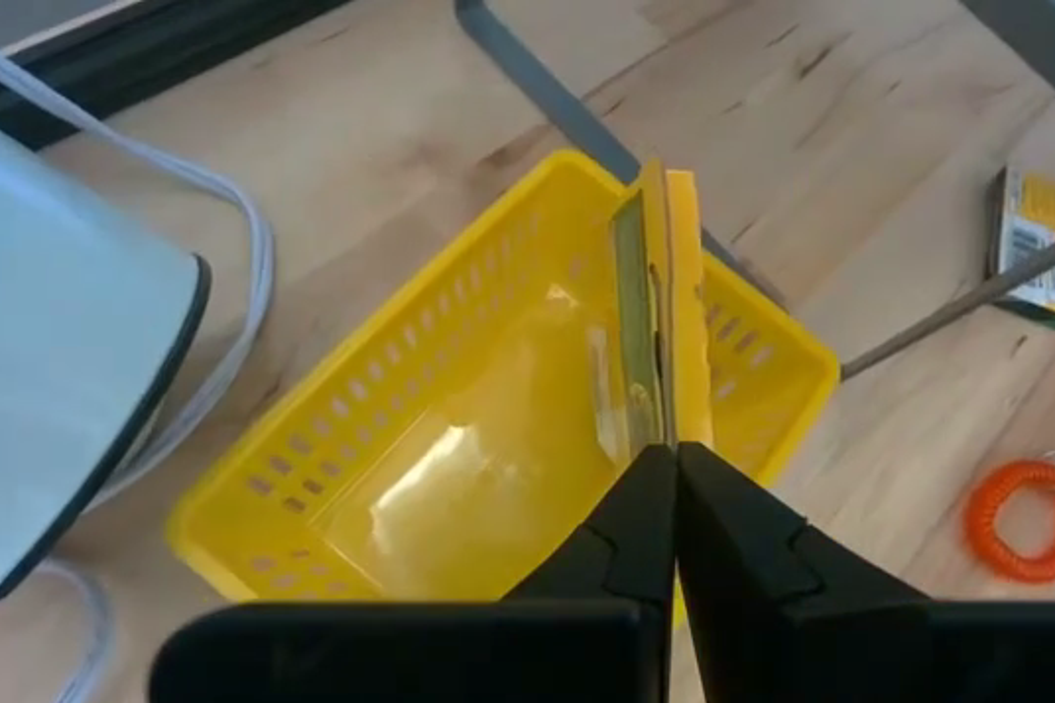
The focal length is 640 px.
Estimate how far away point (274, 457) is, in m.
0.172
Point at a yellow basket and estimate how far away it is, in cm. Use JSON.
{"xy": [422, 471], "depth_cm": 21.3}
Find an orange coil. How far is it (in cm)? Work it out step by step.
Location: (1038, 473)
Edges: (1027, 461), (1027, 581)
Size in the image = 581 - 461 = 120 px
True size ≈ 4.7 cm
Depth = focal length × true size / size in the image = 640 × 4.7 / 120 = 25.1 cm
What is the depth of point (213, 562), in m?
0.152
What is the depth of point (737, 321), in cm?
20.8
